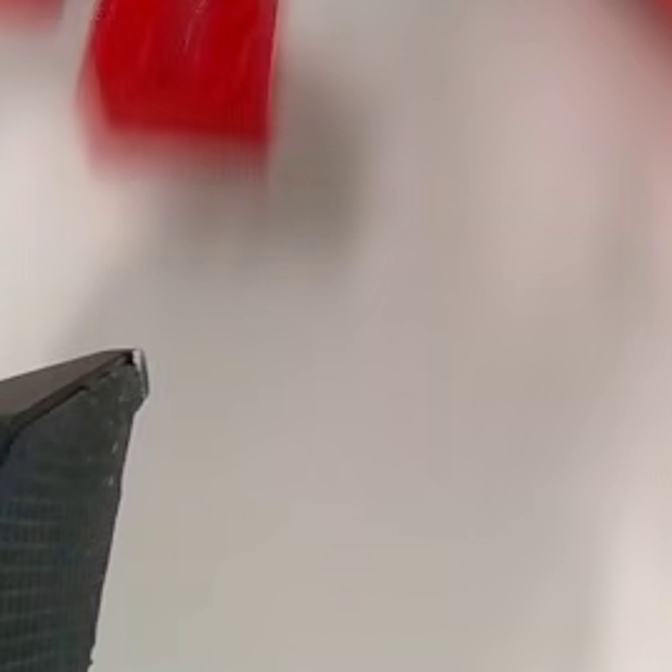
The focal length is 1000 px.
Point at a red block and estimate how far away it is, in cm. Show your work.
Position in the image: (181, 38)
Opposite edges: (90, 38), (272, 58)
Span in pixels = √((272 - 90)² + (58 - 38)²) = 183 px
Physical span ≈ 3.2 cm
Depth = focal length × physical span / span in pixels = 1000 × 3.2 / 183 = 17.5 cm
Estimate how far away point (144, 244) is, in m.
0.163
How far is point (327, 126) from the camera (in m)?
0.177
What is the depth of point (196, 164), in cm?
17.1
